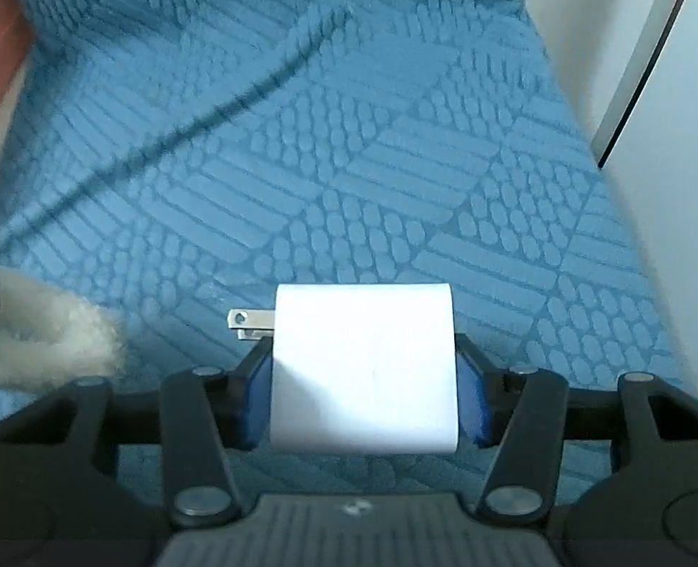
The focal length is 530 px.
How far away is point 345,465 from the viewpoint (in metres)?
0.202

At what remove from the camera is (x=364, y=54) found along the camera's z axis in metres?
0.309

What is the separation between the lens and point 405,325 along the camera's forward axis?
135 mm

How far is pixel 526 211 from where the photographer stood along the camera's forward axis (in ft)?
0.831

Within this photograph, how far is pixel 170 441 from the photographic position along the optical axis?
73mm

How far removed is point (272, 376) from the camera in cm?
13.0

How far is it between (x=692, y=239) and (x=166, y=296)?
345 mm

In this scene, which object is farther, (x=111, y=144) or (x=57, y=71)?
(x=57, y=71)

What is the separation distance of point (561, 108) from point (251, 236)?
0.637 ft

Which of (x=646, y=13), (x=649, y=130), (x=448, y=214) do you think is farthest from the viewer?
(x=649, y=130)

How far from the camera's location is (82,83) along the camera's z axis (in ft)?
1.031

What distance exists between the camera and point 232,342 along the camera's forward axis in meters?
0.230

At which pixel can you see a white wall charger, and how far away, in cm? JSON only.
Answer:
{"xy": [364, 370], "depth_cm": 13.0}

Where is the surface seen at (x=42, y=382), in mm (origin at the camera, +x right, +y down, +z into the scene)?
(-108, 38, 162)

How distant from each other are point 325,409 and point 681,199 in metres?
0.336

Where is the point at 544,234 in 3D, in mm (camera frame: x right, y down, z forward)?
(96, -23, 246)

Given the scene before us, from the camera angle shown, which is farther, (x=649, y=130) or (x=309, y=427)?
(x=649, y=130)

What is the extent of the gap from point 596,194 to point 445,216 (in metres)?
0.085
